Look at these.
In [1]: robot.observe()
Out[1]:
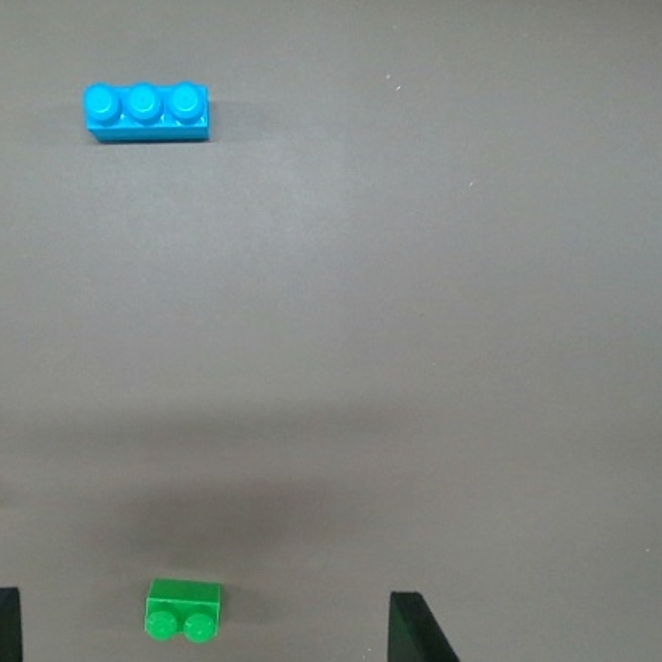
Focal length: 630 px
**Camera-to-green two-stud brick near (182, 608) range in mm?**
530 mm

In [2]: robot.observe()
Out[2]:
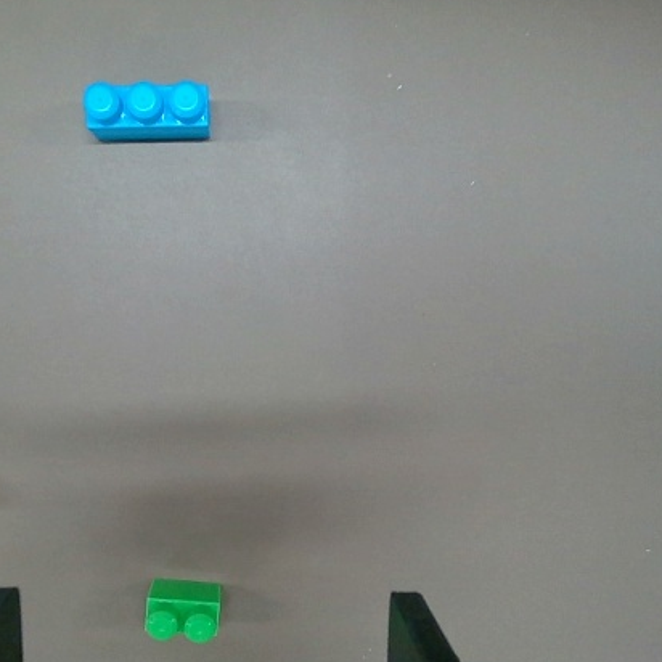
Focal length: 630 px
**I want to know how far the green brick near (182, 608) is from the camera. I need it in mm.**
529 mm

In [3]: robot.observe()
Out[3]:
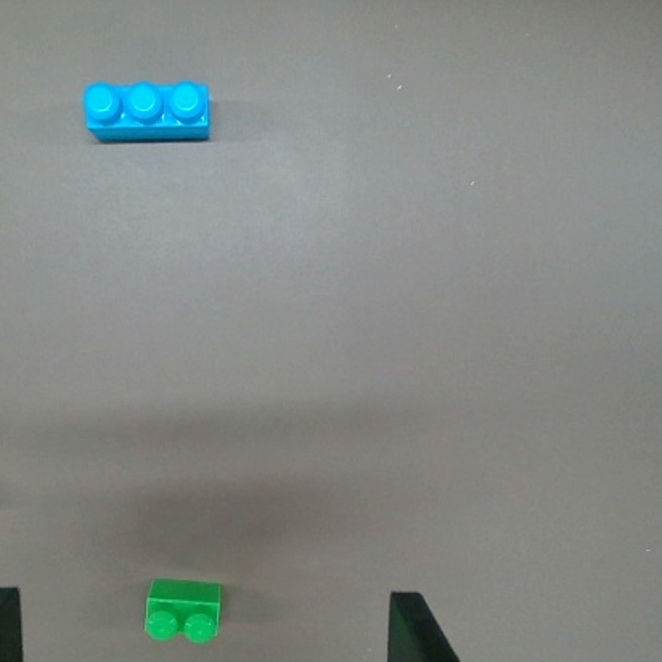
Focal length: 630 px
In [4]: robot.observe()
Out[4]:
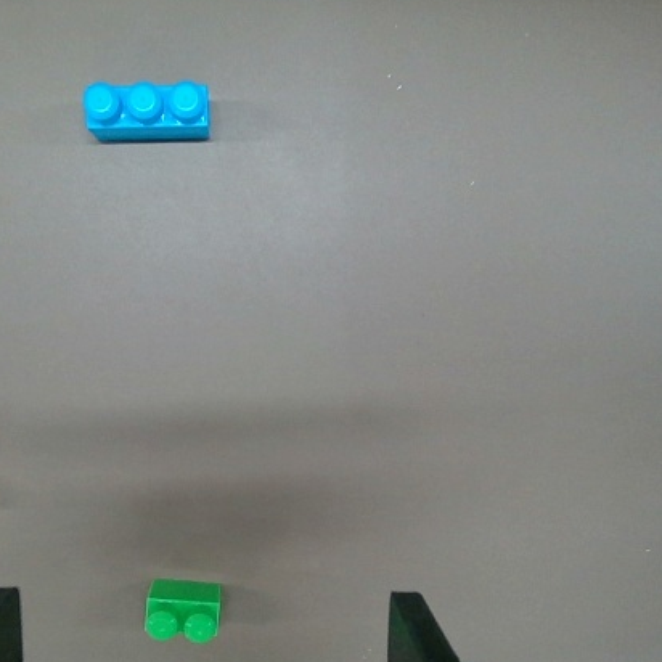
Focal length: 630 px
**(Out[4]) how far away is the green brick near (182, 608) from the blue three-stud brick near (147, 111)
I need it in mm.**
401 mm

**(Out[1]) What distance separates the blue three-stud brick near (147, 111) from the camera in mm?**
462 mm

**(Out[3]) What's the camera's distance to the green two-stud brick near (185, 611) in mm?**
528 mm

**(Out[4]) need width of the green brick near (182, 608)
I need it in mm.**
64 mm

